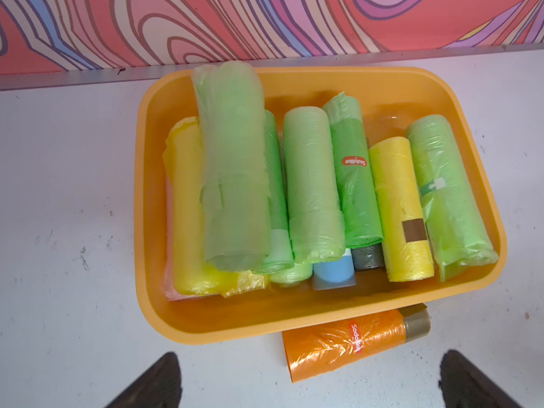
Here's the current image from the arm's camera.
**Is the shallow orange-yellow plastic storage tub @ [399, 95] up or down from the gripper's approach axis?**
Up

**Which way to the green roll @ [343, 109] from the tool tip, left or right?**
Right

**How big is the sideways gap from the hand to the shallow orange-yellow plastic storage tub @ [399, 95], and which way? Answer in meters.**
Right: 0.120 m

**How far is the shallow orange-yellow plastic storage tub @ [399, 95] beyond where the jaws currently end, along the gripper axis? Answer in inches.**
12.5 in

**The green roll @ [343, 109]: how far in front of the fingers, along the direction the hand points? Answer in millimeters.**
232 mm

